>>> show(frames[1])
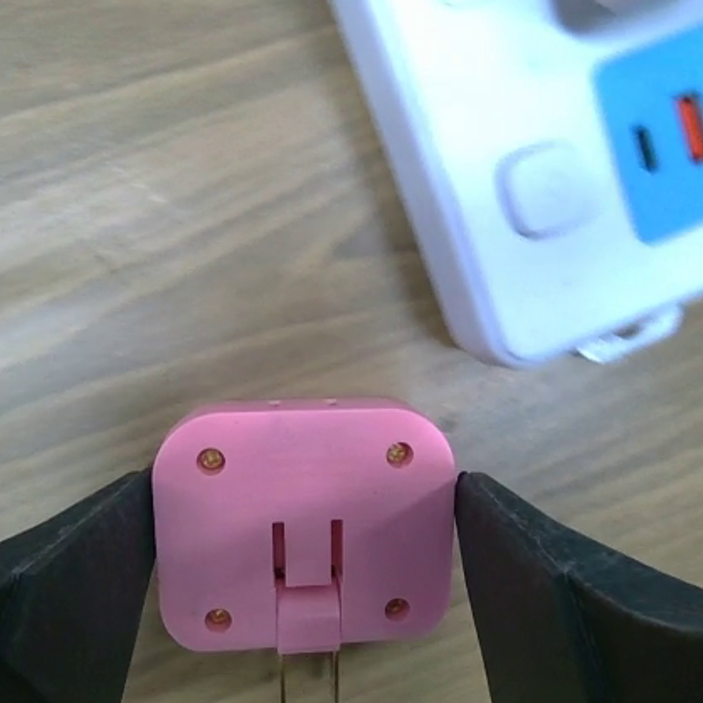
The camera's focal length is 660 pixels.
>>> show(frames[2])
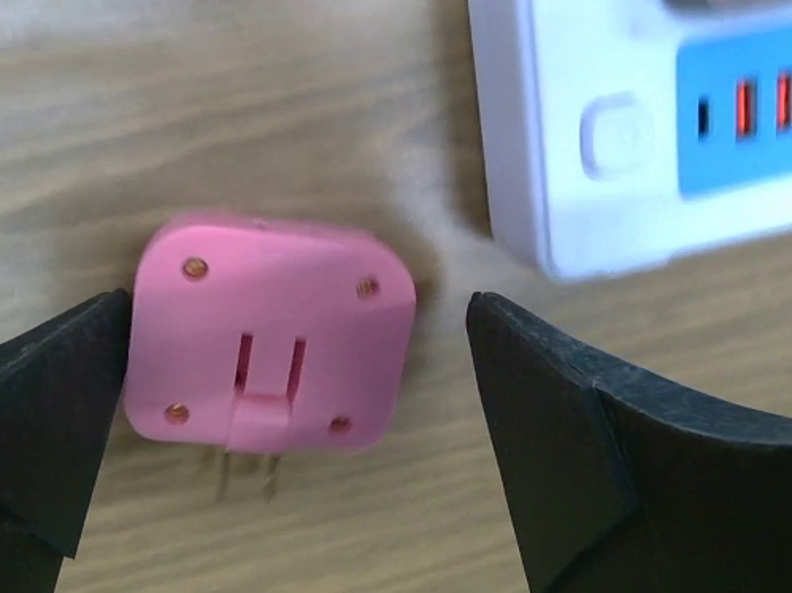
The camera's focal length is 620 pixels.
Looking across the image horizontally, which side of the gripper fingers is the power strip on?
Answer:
Right.
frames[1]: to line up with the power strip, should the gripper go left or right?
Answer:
Right.
